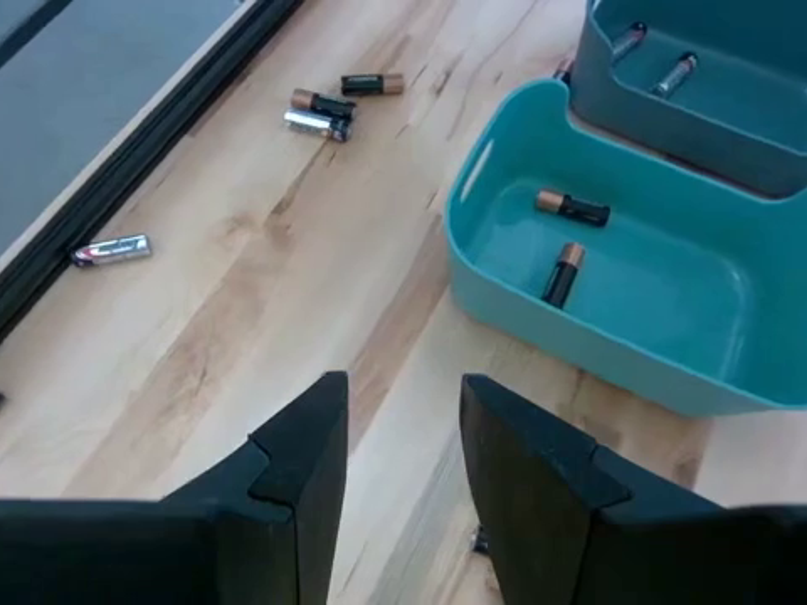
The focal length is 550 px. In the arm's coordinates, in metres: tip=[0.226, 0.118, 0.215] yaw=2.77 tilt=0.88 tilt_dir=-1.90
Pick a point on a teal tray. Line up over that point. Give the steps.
Teal tray: at (713, 268)
Spot straight below the gripper: (398, 540)
Gap right in the picture: about 0.211 m
Gap up in the picture: about 0.159 m
Picture right, in the arm's axes = (cos(yaw), sin(yaw)) = (cos(2.77), sin(2.77)) = (-0.932, 0.363)
Picture up, in the arm's axes = (-sin(yaw), cos(yaw)) = (-0.363, -0.932)
Move = gap right * picture right + gap up * picture up = 0.211 * (-0.932, 0.363) + 0.159 * (-0.363, -0.932) = (-0.254, -0.072) m
New position = tip + move = (0.226, 0.118) + (-0.254, -0.072) = (-0.028, 0.046) m
Distance to move = sqrt((-0.254)^2 + (-0.072)^2) = 0.264 m
Already lined up (within 0.02 m)? 0.264 >= 0.02, so no
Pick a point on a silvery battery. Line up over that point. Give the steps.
Silvery battery: at (123, 249)
Spot straight below the gripper: (398, 540)
Gap right in the picture: about -0.173 m
Gap up in the picture: about 0.173 m
Picture right, in the arm's axes = (cos(yaw), sin(yaw)) = (cos(2.77), sin(2.77)) = (-0.932, 0.363)
Picture up, in the arm's axes = (-sin(yaw), cos(yaw)) = (-0.363, -0.932)
Move = gap right * picture right + gap up * picture up = -0.173 * (-0.932, 0.363) + 0.173 * (-0.363, -0.932) = (0.098, -0.224) m
New position = tip + move = (0.226, 0.118) + (0.098, -0.224) = (0.324, -0.106) m
Distance to move = sqrt(0.098^2 + (-0.224)^2) = 0.244 m
Already lined up (within 0.02 m)? 0.244 >= 0.02, so no
